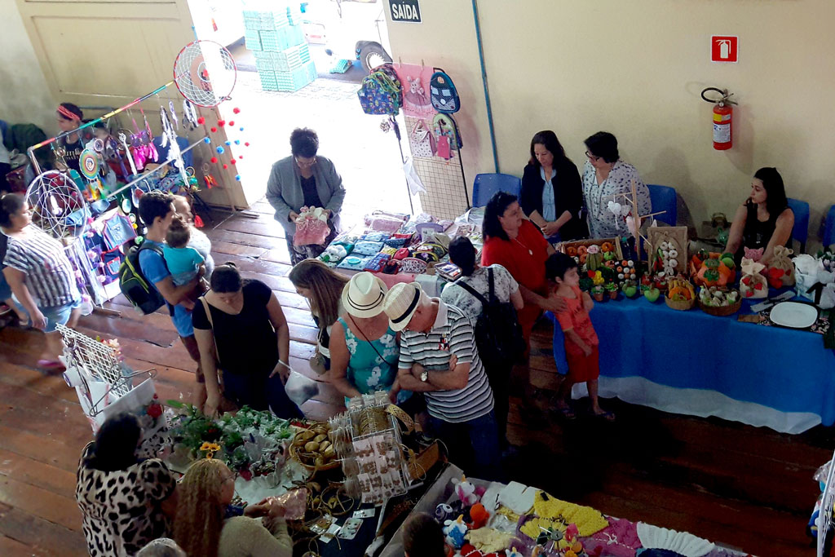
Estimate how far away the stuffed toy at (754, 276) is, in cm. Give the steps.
Edges: (751, 258), (751, 299)
Actual size ≈ 23.4 cm
Size in the image = 299 - 258 = 41 px
Focal length ≈ 760 px
Depth = focal length · actual size / size in the image = 760 · 23.4 / 41 = 433.8 cm
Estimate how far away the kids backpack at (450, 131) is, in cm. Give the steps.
Edges: (440, 113), (452, 150)
Actual size ≈ 31.6 cm
Size in the image = √((452 - 440)² + (150 - 113)²) = 39 px
Depth = focal length · actual size / size in the image = 760 · 31.6 / 39 = 615.8 cm
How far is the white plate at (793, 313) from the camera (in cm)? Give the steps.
Edges: (769, 312), (818, 317)
Actual size ≈ 27.6 cm
Size in the image = √((818 - 769)² + (317 - 312)²) = 49 px
Depth = focal length · actual size / size in the image = 760 · 27.6 / 49 = 428.1 cm
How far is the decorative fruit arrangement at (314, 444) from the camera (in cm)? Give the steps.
Edges: (288, 449), (335, 450)
Actual size ≈ 23.2 cm
Size in the image = √((335 - 288)² + (450 - 449)²) = 47 px
Depth = focal length · actual size / size in the image = 760 · 23.2 / 47 = 375.1 cm
